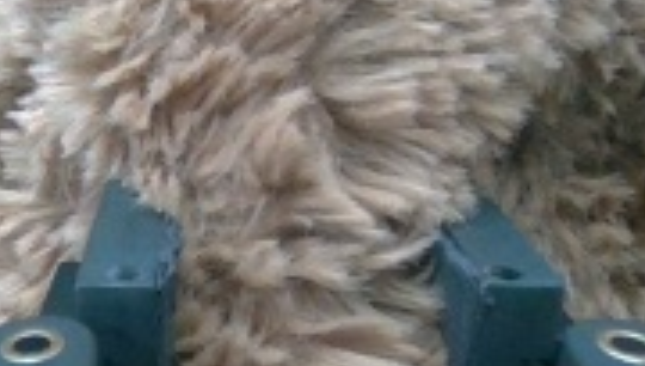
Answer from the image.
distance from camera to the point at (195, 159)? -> 82 mm
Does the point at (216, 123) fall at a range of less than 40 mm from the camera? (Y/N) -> N
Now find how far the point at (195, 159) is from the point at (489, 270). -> 32 mm
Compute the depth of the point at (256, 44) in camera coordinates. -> 82 mm
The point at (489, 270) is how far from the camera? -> 78 mm
